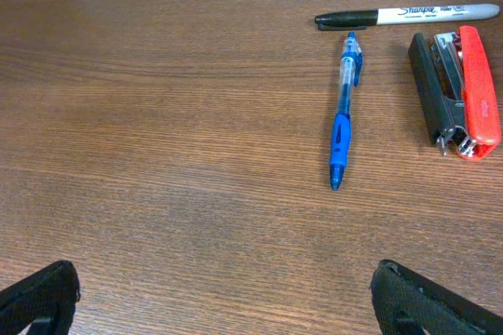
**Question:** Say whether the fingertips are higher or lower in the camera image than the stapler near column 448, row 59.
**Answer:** The fingertips are lower in the camera image.

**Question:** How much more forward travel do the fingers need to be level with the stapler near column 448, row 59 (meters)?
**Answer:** 0.148 metres forward.

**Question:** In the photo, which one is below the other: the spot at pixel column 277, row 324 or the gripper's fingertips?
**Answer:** The spot at pixel column 277, row 324 appears below the gripper's fingertips in the photo.

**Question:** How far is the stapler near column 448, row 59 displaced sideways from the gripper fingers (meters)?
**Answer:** Estimate: 0.152 metres to the right.

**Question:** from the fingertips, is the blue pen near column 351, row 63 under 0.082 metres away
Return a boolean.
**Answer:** False

